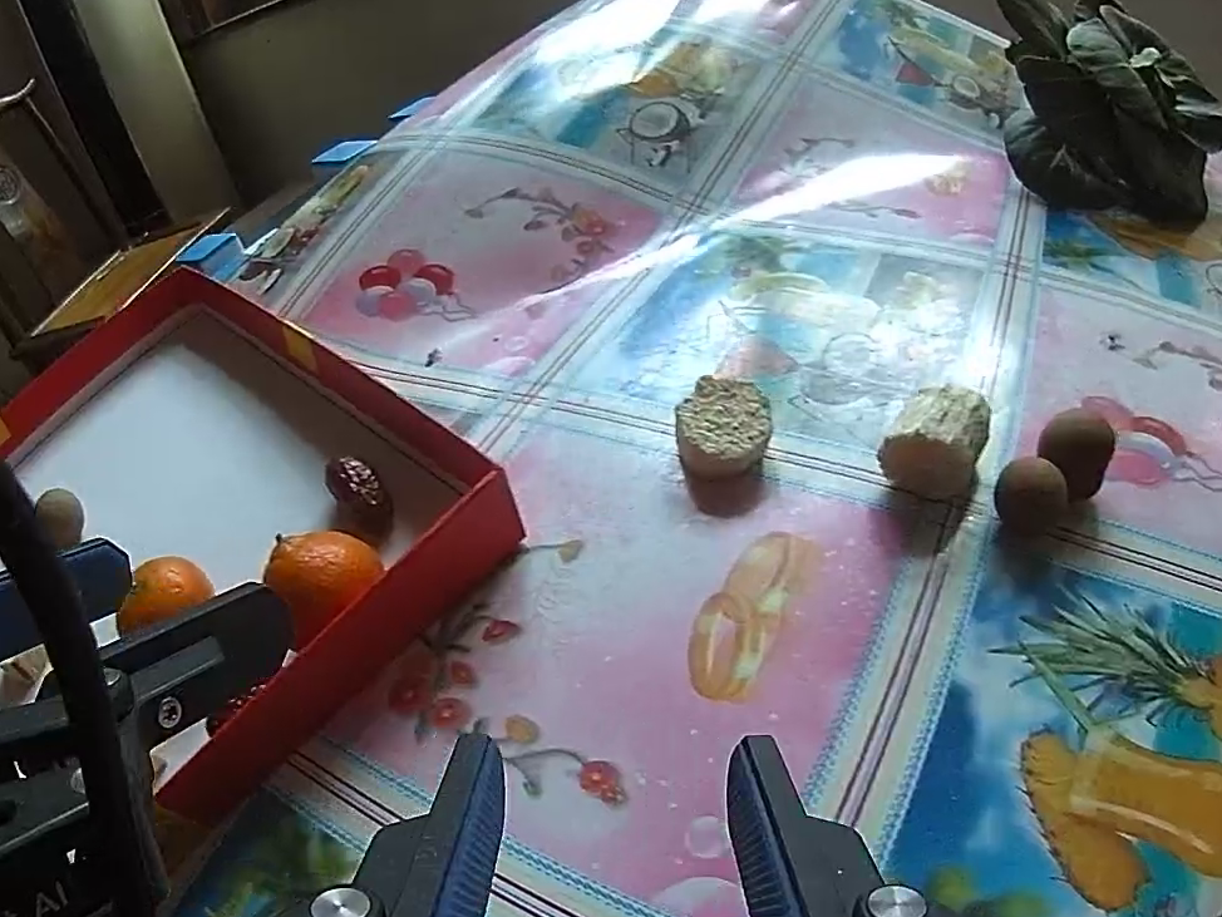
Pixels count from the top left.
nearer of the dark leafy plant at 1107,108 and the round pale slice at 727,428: the round pale slice
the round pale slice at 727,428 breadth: 2.9cm
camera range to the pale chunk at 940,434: 18.9cm
